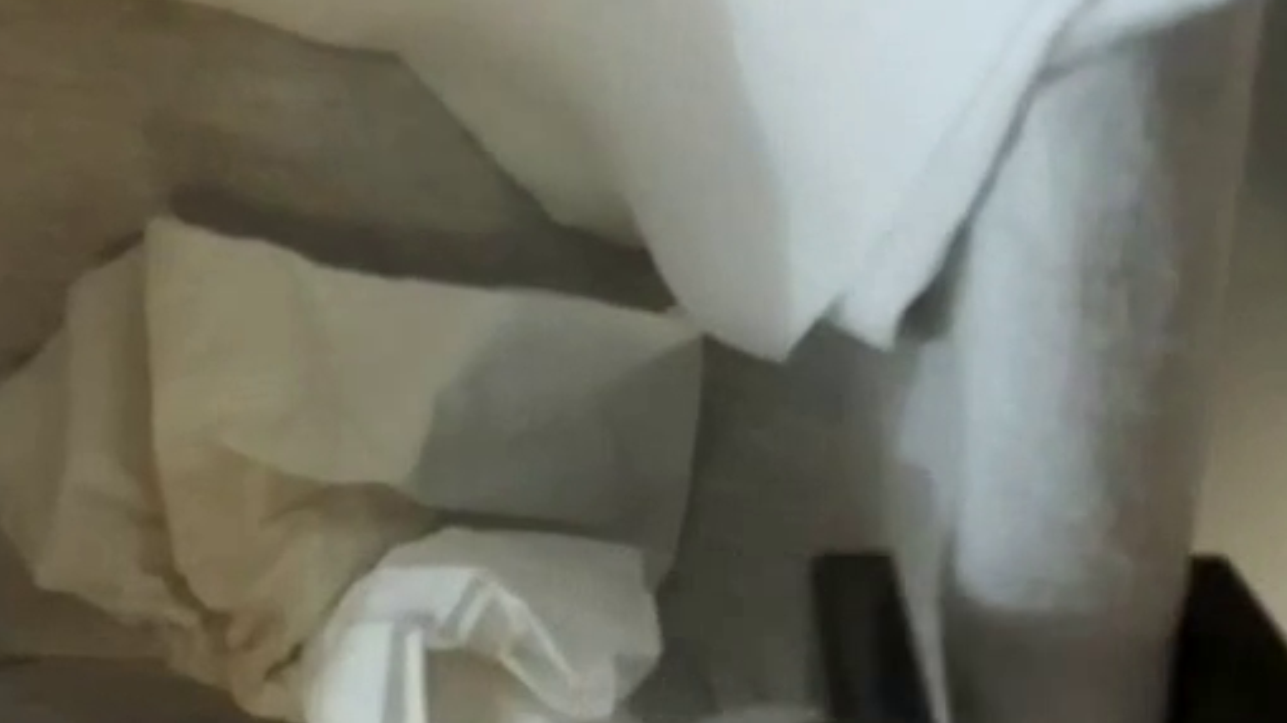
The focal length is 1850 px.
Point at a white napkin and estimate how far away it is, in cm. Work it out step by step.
Position in the image: (329, 466)
Endpoints: (274, 716), (359, 274)
Span in the image = √((359 − 274)² + (716 − 274)²) = 450 px
Physical span ≈ 4.7 cm
Distance from the camera = focal length × physical span ÷ span in the image = 1850 × 4.7 ÷ 450 = 19.3 cm
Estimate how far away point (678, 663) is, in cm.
20.9
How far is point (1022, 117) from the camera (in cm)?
13.5
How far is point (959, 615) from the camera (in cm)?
15.7
